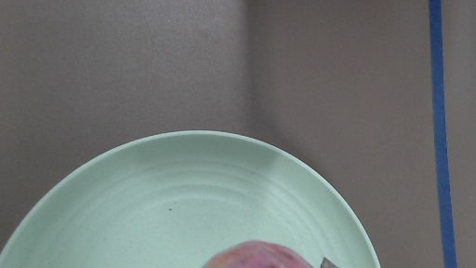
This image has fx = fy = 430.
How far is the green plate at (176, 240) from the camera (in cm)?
24.1
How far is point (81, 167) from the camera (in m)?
0.238
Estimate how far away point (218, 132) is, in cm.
25.7
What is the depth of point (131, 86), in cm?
27.6
